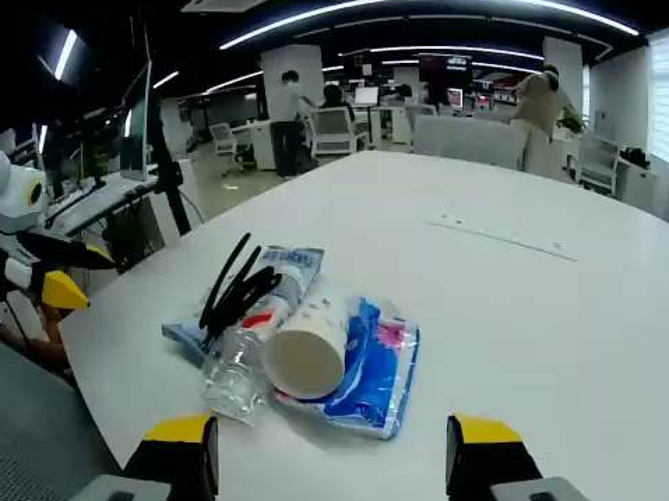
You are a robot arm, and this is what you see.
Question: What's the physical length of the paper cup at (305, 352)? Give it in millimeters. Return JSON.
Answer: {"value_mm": 89}

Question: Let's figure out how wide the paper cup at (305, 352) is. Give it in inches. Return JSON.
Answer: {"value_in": 2.2}

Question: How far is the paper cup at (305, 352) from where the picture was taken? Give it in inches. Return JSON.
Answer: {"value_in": 8.6}

